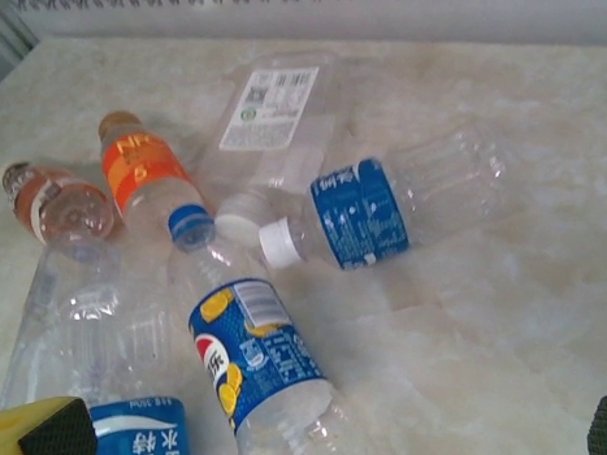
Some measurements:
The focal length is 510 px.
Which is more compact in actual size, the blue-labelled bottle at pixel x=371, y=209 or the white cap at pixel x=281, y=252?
The white cap.
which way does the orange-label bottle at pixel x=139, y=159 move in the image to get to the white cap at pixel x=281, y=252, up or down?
Down.
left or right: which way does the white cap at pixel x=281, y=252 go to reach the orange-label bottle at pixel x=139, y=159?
Left.
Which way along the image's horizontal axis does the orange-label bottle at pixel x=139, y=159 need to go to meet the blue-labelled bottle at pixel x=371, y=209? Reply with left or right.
Right.
